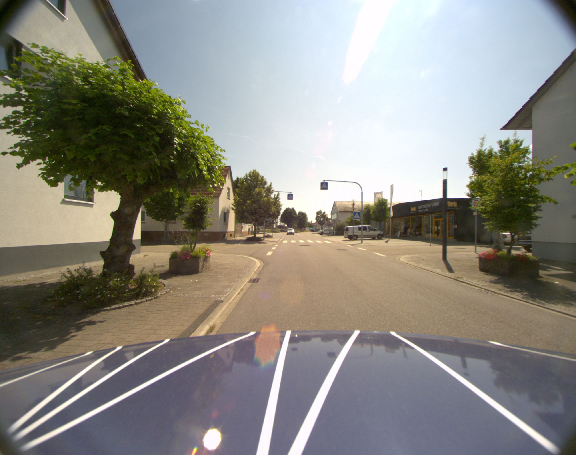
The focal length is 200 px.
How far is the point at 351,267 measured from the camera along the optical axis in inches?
345

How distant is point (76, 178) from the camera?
4.05 metres

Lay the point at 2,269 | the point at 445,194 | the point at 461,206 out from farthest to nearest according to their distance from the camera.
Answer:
the point at 461,206 → the point at 445,194 → the point at 2,269

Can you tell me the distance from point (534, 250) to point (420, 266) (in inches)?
200

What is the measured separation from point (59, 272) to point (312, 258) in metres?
9.75

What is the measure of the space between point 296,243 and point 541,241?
696 inches

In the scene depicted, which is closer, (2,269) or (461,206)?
(2,269)

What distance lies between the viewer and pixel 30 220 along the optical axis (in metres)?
5.60

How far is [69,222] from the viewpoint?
6575mm

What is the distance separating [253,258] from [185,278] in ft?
15.1

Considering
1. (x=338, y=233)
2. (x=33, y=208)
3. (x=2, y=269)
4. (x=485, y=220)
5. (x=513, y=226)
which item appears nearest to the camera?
(x=2, y=269)

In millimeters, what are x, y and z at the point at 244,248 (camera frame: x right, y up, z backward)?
(-3536, -1492, -15876)

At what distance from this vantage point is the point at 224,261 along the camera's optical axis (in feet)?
33.1

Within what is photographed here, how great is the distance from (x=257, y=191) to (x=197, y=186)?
50.4ft

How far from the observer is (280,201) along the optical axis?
953 inches

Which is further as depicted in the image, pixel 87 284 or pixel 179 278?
pixel 179 278

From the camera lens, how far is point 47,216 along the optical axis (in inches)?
235

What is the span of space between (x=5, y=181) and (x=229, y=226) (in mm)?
18526

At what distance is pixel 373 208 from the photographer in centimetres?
2798

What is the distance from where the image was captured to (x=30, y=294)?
463cm

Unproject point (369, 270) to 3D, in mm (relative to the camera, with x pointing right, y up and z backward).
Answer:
(3258, -1657, -8168)

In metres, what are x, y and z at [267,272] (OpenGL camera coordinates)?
(-0.84, -1.64, -7.84)
